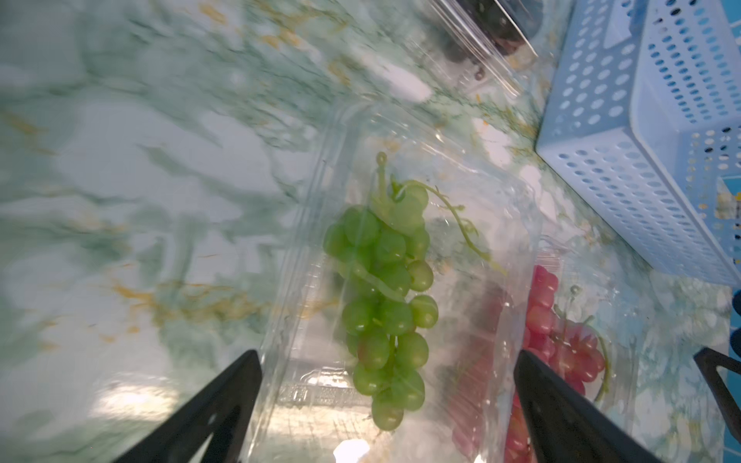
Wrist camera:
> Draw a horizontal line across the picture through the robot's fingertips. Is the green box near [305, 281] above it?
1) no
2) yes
2
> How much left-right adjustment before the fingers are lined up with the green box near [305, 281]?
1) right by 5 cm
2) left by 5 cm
2
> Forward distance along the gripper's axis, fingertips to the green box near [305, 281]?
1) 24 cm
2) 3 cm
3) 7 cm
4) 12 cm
3
